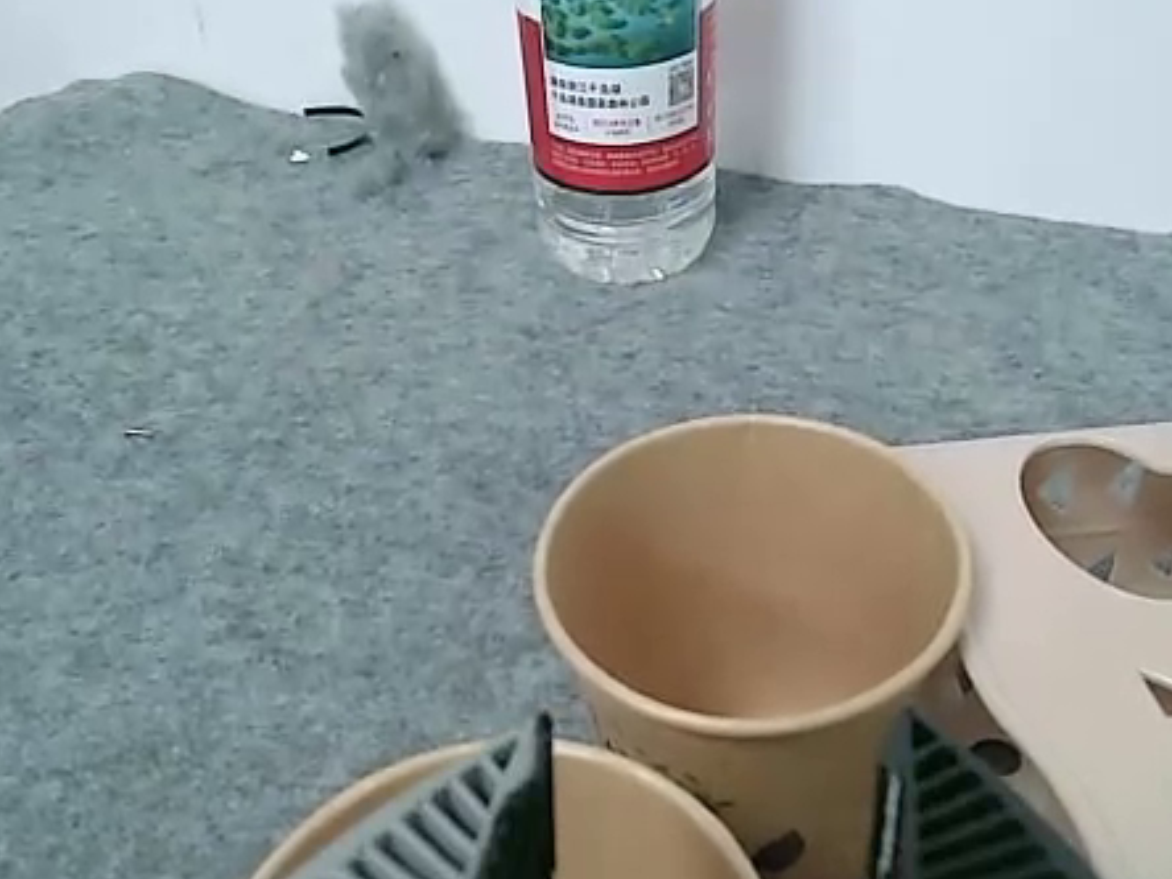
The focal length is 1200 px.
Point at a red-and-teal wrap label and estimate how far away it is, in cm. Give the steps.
Location: (618, 30)
Opposite edges: (523, 51), (711, 51)
Apparent size = 711 - 523 = 188 px
Real size ≈ 5.4 cm
Depth = focal length * real size / apparent size = 1200 * 5.4 / 188 = 34.5 cm
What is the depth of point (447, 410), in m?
0.337
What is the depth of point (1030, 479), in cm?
22.0
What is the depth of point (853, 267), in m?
0.385
